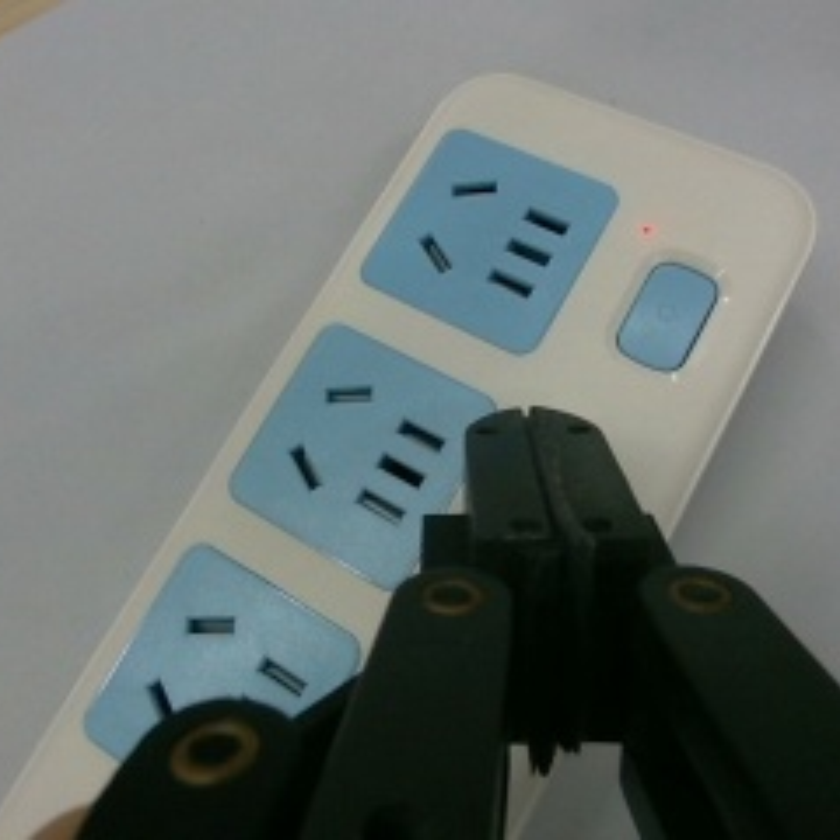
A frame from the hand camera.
**Tell me the width of the blue switch in the real world. Tell me briefly.**
Something like 12 mm.

**Please report the distance between the lens and the blue switch. Tell me briefly.**
The depth is 120 mm.

**Where along the depth axis is the white power strip, counting from the camera? Tell me briefly.**
Approximately 120 mm.

